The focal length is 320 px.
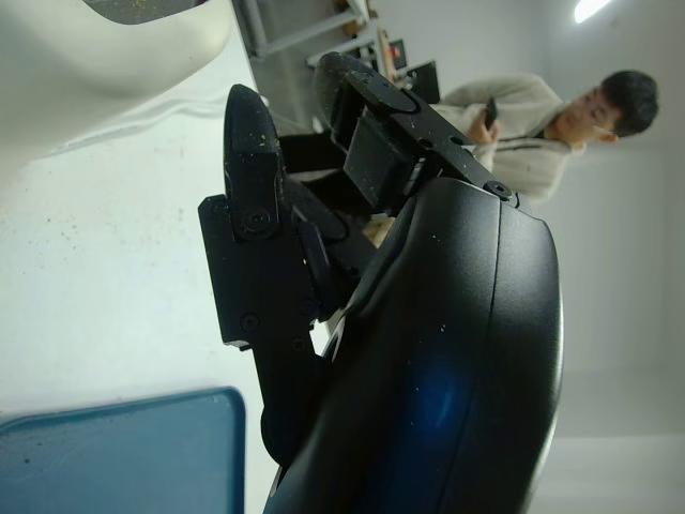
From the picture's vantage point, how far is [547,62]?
96.26 inches

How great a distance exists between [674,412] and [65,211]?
12.654ft

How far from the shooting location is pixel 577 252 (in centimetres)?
255.0

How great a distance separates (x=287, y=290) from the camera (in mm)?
75

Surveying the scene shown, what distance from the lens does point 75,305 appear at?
21.1cm

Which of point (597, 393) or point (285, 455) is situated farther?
point (597, 393)

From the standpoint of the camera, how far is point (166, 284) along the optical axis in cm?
28.1

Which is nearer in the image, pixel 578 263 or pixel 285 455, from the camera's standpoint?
pixel 285 455

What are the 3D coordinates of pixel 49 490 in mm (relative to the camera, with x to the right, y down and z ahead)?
(-159, 135, 174)

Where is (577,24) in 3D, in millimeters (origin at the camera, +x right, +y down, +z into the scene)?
(1836, -1692, 2326)

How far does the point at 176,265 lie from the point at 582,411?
11.863 feet

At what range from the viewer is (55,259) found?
0.668ft

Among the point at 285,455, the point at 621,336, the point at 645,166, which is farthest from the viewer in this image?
the point at 621,336

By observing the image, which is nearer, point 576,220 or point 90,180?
point 90,180

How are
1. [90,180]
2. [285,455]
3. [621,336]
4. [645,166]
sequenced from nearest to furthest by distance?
[285,455], [90,180], [645,166], [621,336]

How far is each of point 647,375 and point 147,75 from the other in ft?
12.242

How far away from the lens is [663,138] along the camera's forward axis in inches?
85.64

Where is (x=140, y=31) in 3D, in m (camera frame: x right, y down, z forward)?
(-0.056, -0.065, 0.094)

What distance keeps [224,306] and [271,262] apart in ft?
0.048

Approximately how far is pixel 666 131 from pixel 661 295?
1.216 m

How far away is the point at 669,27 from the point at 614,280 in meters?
1.786

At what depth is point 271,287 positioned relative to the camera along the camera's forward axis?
75 mm

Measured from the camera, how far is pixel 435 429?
0.168ft
